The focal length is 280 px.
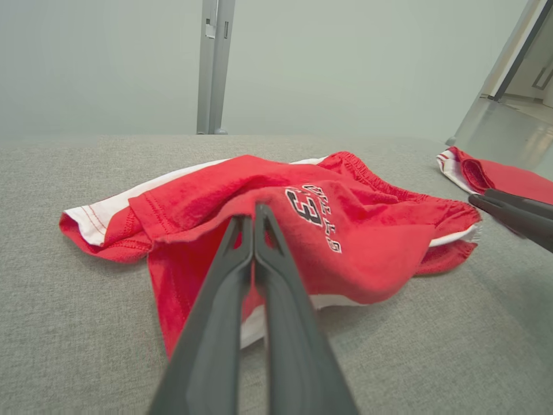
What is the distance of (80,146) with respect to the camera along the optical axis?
0.322 metres

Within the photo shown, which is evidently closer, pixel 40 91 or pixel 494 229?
pixel 494 229

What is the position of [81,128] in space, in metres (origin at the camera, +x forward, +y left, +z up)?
(0.591, 0.448, 0.181)

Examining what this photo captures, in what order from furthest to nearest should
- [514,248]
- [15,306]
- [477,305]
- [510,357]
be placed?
[514,248] → [477,305] → [510,357] → [15,306]

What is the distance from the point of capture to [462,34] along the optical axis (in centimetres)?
88.8

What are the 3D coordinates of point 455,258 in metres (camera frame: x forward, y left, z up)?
(0.278, -0.164, -0.047)

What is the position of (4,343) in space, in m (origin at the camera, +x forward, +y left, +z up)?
(0.142, 0.156, -0.079)

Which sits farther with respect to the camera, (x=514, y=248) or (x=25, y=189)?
(x=514, y=248)

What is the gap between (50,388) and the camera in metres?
0.135

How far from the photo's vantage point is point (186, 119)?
69.4 cm

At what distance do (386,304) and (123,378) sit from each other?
19.2 centimetres

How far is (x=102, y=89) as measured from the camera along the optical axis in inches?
22.27

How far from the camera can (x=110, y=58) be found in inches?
21.21

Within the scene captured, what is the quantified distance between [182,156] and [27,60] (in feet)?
1.467

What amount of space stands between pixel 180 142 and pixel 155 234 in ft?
0.718

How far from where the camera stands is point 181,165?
1.059 feet

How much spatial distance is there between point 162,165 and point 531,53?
5142mm

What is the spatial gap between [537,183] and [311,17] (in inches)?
22.57

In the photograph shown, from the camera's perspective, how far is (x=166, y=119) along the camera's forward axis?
66.7 centimetres

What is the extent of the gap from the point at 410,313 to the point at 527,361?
10.0cm

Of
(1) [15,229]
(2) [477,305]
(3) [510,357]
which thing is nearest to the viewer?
(1) [15,229]

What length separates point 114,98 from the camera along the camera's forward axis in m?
0.588

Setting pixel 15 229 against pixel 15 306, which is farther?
pixel 15 229
